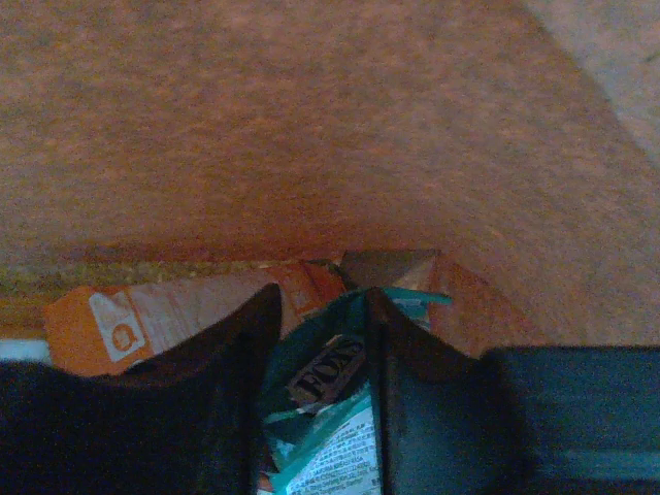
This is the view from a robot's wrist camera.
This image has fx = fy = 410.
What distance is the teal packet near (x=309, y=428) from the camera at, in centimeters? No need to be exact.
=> 11 cm
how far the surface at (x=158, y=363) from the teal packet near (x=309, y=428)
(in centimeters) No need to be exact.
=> 5 cm
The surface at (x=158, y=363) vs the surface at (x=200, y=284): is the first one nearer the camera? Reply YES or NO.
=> YES
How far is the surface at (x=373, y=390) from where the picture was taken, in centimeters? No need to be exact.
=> 12 cm
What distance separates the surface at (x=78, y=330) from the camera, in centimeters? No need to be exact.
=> 16 cm
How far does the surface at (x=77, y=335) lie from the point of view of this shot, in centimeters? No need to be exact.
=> 16 cm
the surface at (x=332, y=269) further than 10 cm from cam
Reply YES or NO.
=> YES
